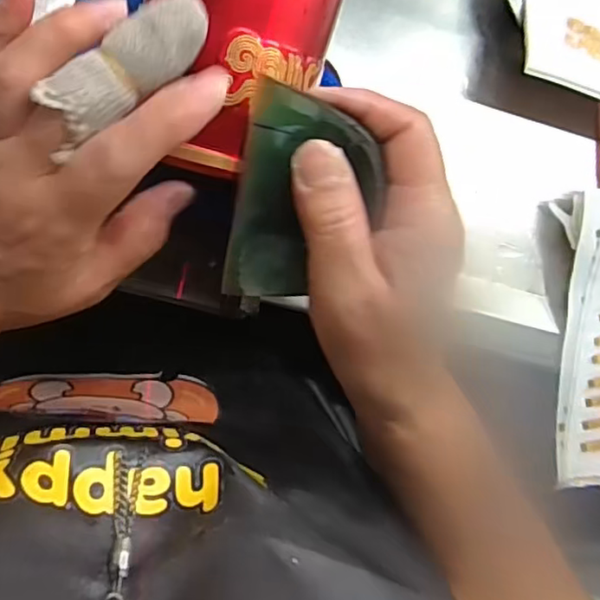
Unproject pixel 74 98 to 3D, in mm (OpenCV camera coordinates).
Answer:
(-75, -67, 181)

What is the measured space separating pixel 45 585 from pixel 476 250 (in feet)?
0.980

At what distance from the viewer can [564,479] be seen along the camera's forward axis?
1.309 ft

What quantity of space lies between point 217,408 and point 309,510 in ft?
0.355

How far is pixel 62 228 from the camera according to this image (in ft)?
0.663

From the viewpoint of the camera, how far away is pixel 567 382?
402mm

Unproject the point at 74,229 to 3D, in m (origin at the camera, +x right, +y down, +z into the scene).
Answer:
(-0.080, -0.026, 0.203)

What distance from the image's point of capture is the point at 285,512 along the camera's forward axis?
9.58 inches

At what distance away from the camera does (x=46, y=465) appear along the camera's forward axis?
0.227 metres

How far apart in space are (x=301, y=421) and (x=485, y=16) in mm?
280

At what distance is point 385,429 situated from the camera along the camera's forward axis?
261 millimetres

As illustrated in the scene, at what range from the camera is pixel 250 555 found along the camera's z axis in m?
0.214

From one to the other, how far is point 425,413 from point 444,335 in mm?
37

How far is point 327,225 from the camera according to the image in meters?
0.211

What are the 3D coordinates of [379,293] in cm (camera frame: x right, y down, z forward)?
(2.6, -0.6, 21.8)

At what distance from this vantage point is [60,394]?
33.9 cm

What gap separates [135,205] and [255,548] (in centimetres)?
13.0
